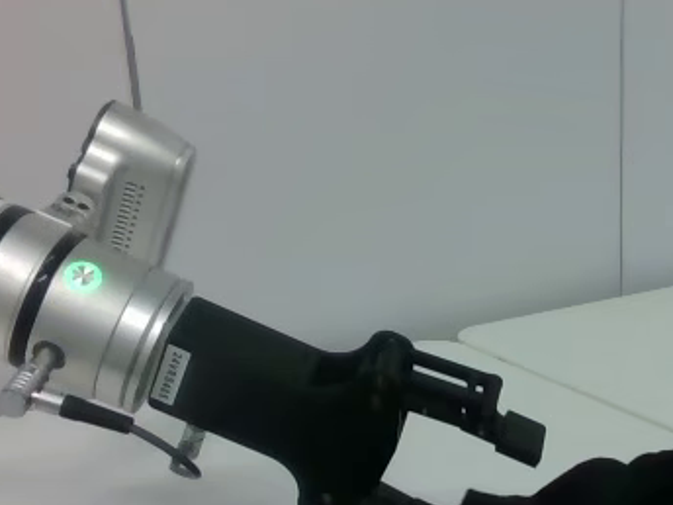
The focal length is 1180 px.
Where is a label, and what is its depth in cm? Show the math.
Position in the image: (175, 363)
Opposite edges: (160, 402), (179, 349)
Apparent size = √((179 - 160)² + (402 - 349)²) = 56 px
Physical size ≈ 2.3 cm
Distance = focal length × physical size / apparent size = 1180 × 2.3 / 56 = 48.5 cm
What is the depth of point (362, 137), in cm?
87.5
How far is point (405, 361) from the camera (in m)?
0.481
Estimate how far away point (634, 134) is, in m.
0.999
